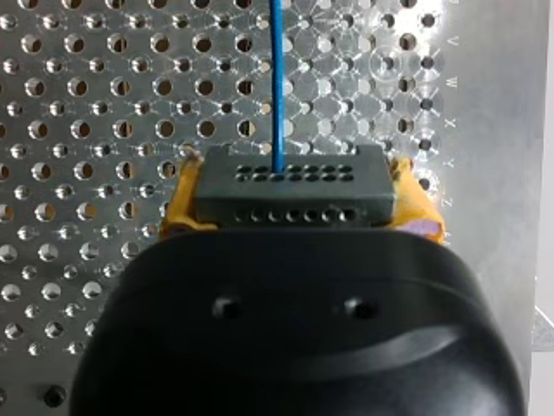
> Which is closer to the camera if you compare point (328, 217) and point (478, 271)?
point (328, 217)
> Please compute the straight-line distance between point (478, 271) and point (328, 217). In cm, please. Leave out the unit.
19.0
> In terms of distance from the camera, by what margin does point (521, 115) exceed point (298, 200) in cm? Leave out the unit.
15.5
